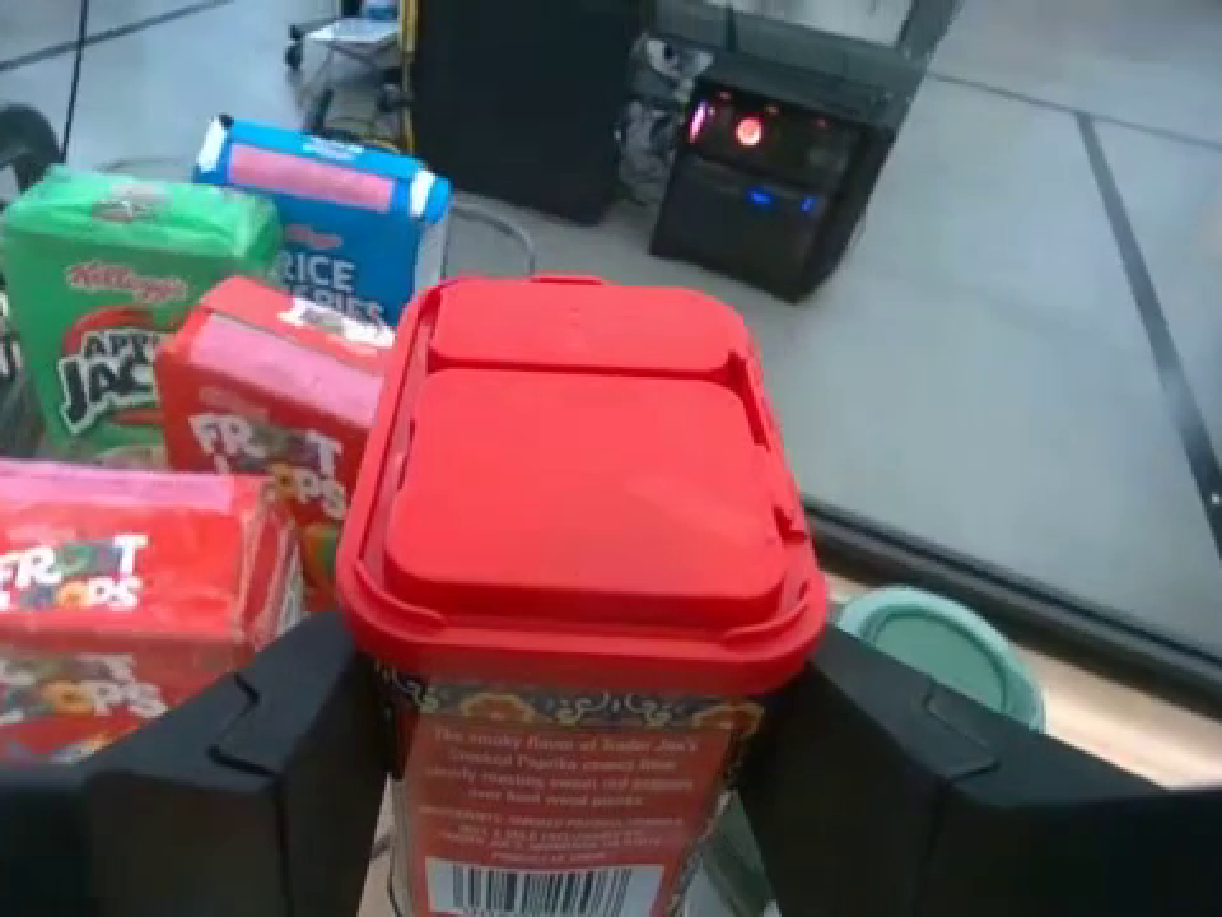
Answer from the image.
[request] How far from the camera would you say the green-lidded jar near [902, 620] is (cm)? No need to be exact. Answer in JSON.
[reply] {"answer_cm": 19}
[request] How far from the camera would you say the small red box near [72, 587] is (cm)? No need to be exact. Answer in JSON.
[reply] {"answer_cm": 15}
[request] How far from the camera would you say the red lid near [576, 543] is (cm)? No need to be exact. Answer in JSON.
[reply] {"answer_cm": 8}
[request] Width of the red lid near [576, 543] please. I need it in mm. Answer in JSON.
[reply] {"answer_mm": 46}
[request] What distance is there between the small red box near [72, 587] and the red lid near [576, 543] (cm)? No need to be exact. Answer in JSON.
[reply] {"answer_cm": 12}
